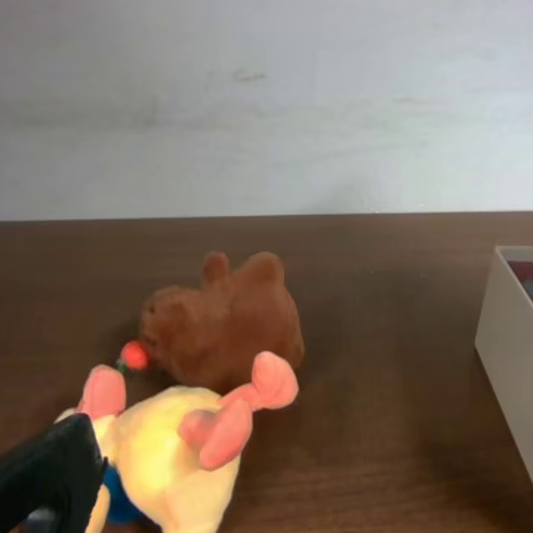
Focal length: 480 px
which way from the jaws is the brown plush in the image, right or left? Left
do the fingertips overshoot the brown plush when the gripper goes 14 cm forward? No
